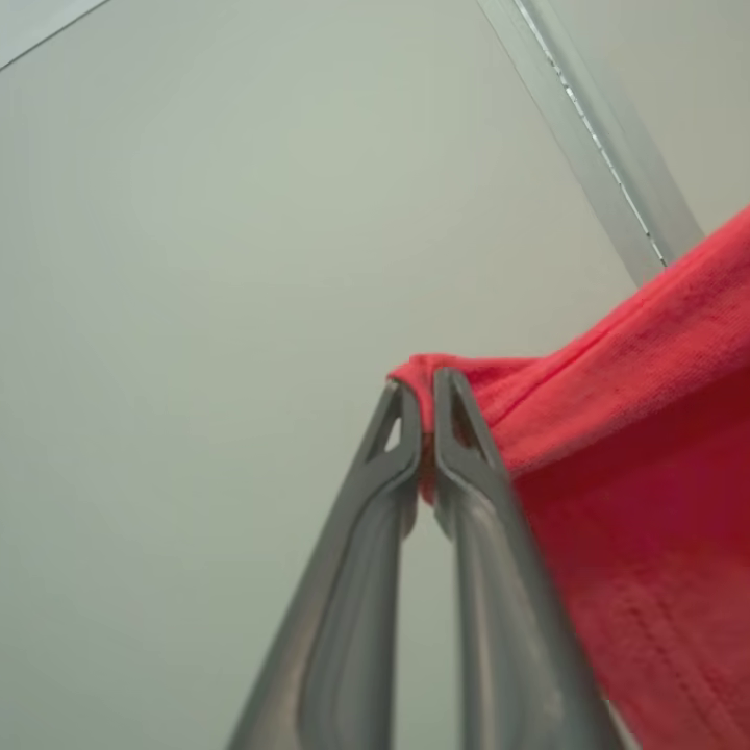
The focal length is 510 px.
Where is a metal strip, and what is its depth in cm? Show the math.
Location: (615, 159)
Endpoints: (559, 143), (629, 104)
Size in pixels = √((629 − 559)² + (143 − 104)²) = 80 px
Real size ≈ 7.4 cm
Distance = focal length × real size / size in pixels = 510 × 7.4 / 80 = 47.2 cm
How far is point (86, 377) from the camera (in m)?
0.489
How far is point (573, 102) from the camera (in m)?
0.468
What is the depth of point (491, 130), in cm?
47.3
